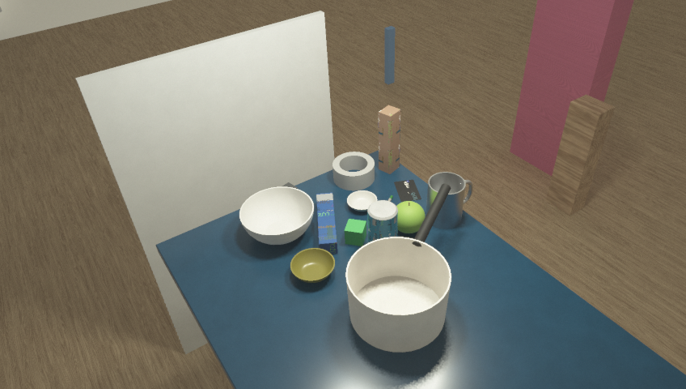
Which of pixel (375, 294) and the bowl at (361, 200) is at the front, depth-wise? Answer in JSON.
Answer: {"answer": "pixel (375, 294)"}
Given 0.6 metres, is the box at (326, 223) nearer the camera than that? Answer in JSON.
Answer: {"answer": false}
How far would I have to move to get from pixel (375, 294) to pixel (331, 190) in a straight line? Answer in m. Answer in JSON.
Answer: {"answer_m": 0.38}
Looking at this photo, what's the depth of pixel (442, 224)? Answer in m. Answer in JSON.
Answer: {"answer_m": 1.25}
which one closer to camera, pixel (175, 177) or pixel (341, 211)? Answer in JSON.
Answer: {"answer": "pixel (341, 211)"}
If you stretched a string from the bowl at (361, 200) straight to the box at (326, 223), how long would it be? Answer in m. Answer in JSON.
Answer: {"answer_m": 0.15}
